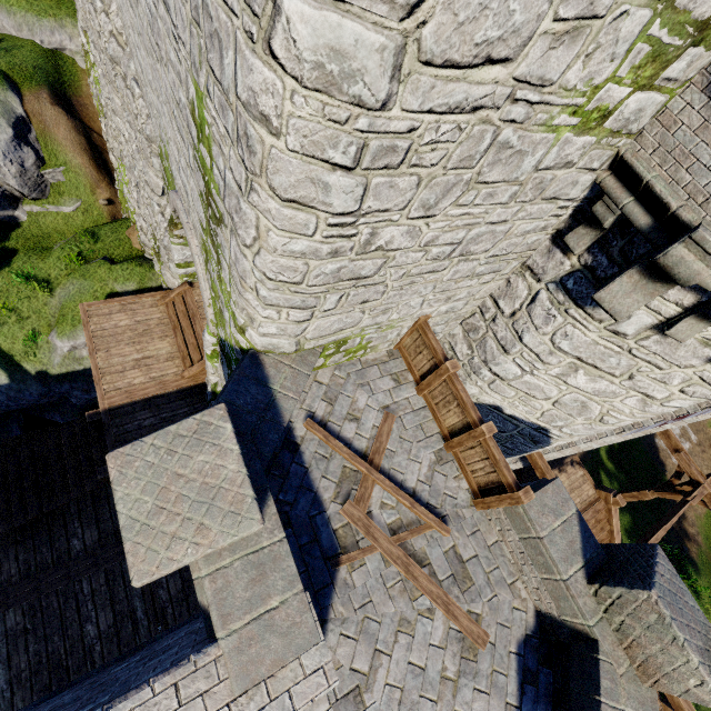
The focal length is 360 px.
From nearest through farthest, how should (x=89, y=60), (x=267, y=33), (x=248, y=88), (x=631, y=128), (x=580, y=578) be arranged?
1. (x=267, y=33)
2. (x=248, y=88)
3. (x=631, y=128)
4. (x=580, y=578)
5. (x=89, y=60)

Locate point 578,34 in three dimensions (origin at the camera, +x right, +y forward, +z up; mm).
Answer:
(1602, 2557, 2305)

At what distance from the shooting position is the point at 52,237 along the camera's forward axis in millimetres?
11492

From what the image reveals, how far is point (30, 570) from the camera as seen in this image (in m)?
8.56

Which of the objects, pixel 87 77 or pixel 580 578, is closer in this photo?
pixel 580 578

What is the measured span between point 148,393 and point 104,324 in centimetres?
239

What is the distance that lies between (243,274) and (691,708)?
13.3 metres

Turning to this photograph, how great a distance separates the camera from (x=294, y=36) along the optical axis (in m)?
2.08

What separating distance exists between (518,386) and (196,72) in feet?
23.6

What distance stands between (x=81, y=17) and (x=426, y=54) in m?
13.9

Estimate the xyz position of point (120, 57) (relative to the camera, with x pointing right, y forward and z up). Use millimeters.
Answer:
(-5752, 8703, 7302)

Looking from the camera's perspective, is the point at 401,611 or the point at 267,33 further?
the point at 401,611

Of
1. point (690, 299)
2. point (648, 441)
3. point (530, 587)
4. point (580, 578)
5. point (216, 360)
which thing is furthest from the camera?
point (648, 441)

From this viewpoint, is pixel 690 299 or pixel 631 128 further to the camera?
pixel 690 299

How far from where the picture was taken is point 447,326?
769 cm

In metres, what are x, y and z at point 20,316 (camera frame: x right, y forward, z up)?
(-10.06, 10.68, 1.18)

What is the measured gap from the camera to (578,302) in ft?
18.2

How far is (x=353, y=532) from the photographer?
5594 millimetres

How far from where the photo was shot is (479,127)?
9.67 ft

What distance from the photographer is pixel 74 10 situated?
10891mm

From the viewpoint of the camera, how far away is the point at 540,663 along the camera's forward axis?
18.3 feet

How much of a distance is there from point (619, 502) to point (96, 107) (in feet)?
72.9

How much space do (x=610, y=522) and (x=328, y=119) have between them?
16.4 metres
